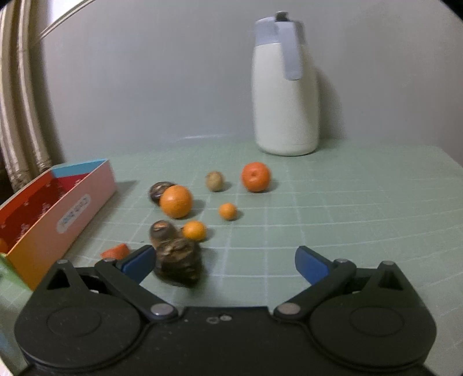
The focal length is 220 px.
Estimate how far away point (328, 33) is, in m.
0.33
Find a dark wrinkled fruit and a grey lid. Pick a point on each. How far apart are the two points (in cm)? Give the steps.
Dark wrinkled fruit: pixel (156, 191), depth ~ 26.2 cm
Grey lid: pixel (277, 29), depth ~ 23.9 cm
Difference in the image plane ~ 29.0 cm
Depth difference = 26.2 - 23.9 = 2.3 cm
Total distance = sqrt(difference in the image plane**2 + depth difference**2) = sqrt(29.0**2 + 2.3**2) = 29.1 cm
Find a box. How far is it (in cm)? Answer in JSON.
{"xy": [42, 219], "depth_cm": 16.5}
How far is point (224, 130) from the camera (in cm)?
49.3
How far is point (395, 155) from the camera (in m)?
0.34
